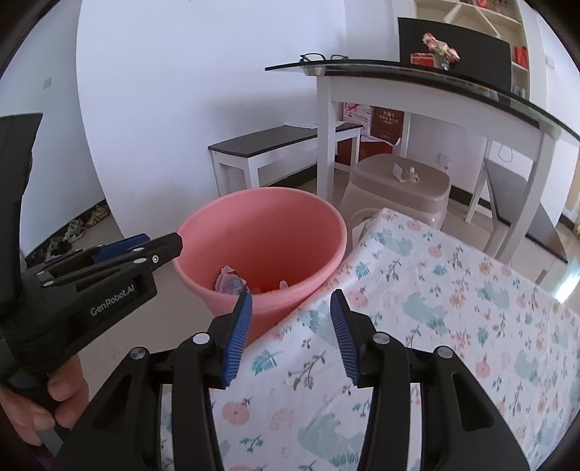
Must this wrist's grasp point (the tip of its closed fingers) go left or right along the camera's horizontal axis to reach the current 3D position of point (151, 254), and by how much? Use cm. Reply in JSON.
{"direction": "left", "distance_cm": 9.0}

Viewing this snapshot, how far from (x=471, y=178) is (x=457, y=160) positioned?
173mm

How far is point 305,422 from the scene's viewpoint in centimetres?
13.5

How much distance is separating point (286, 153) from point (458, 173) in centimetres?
131.5

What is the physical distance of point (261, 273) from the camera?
426mm

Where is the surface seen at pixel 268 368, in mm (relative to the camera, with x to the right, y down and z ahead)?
(-19, 114, 173)

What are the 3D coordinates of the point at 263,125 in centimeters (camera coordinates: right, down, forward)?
(-14.8, -62.4, 111.2)

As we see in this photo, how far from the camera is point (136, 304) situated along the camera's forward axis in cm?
8.3

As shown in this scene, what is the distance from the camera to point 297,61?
103.4cm

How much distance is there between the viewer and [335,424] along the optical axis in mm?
132

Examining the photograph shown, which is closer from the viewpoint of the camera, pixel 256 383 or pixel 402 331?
pixel 256 383

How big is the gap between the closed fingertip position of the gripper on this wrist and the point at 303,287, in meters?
0.076

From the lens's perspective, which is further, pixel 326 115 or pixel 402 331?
pixel 326 115

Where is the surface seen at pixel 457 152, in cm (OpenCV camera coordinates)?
(120.5, -62.3, 118.7)

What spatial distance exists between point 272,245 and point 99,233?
1.640m

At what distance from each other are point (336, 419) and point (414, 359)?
0.125m

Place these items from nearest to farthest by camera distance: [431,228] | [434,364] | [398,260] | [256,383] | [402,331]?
[434,364], [256,383], [402,331], [398,260], [431,228]

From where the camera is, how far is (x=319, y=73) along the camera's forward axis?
43.3 cm

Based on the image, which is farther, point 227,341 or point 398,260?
point 398,260

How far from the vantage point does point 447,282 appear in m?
0.235

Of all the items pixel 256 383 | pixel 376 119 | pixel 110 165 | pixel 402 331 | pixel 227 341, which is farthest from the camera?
pixel 376 119

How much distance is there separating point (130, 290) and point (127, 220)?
3.056ft

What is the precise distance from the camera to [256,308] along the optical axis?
0.666 feet

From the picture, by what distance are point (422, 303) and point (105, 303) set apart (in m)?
0.280

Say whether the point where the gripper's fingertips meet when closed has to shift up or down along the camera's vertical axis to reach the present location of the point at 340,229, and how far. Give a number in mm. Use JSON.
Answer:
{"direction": "up", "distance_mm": 48}

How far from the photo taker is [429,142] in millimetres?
1303

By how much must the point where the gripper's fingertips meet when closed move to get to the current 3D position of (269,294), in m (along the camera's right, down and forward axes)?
(-0.020, 0.014, 0.070)
